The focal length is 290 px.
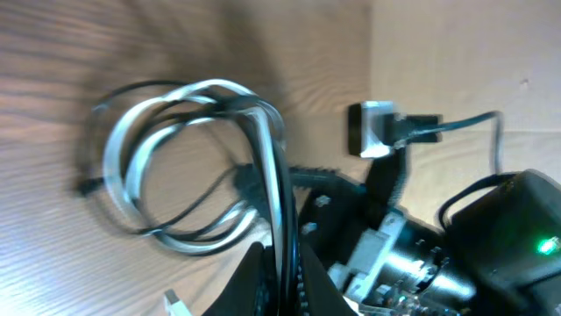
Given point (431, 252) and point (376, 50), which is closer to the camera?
point (431, 252)

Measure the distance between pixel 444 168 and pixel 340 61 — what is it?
430 mm

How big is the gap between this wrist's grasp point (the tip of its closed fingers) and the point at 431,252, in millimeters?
156

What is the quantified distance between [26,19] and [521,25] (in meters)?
0.895

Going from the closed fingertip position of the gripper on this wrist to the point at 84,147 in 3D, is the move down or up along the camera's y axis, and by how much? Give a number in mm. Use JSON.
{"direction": "up", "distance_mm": 42}

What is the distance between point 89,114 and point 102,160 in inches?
1.54

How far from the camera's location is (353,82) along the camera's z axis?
0.729 metres

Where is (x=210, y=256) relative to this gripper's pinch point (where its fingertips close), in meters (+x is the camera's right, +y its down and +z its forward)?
(-0.090, 0.091, 0.264)

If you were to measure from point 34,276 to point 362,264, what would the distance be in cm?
23.6

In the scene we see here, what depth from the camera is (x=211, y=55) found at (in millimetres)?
331

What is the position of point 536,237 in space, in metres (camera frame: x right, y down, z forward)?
(0.146, 0.046, 0.162)

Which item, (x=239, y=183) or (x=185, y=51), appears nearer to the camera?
(x=239, y=183)

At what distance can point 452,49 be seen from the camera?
73.5 centimetres

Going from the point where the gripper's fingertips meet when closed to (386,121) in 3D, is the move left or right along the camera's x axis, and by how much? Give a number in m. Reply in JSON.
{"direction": "right", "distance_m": 0.073}

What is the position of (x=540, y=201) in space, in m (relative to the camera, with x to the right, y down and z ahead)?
(0.151, 0.025, 0.166)

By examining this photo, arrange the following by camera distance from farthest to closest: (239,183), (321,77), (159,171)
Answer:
(321,77)
(159,171)
(239,183)

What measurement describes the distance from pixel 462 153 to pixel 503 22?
32.6cm

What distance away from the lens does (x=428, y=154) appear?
31.74 inches

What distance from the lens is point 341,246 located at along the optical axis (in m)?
0.184

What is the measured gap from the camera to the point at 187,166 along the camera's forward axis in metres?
0.316

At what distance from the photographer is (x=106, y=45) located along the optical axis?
0.236 m

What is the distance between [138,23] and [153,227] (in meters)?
0.196

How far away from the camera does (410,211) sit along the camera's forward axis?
2.813 ft

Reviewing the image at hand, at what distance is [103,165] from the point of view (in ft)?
0.796

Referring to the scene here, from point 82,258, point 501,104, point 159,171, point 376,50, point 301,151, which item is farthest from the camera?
point 376,50

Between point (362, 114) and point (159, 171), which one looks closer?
point (362, 114)

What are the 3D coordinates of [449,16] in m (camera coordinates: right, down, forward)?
(0.430, -0.366, 0.727)
